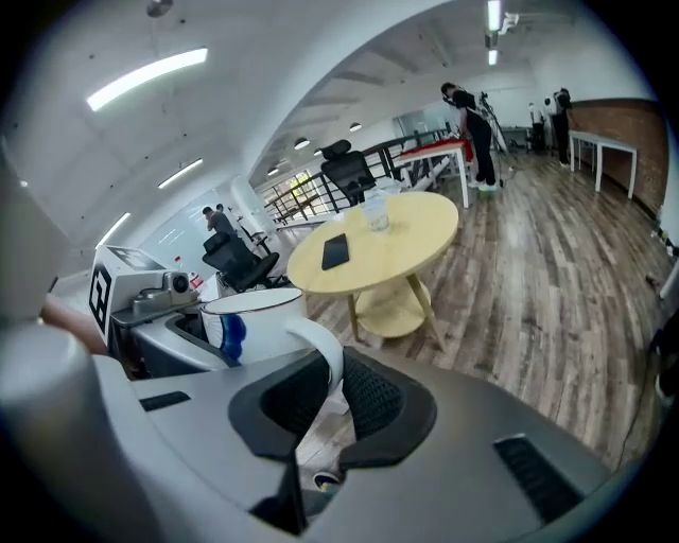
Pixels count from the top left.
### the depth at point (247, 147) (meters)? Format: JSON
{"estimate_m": 3.33}

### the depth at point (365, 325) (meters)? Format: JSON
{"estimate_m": 0.73}

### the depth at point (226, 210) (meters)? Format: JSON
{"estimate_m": 4.34}

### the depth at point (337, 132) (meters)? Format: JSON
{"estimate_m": 4.09}

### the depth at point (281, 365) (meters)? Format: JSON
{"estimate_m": 0.08}

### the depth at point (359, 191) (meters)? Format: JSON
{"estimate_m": 1.13}

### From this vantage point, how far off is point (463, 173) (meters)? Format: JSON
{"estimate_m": 1.34}

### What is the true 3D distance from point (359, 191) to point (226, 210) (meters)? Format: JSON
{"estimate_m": 5.02}

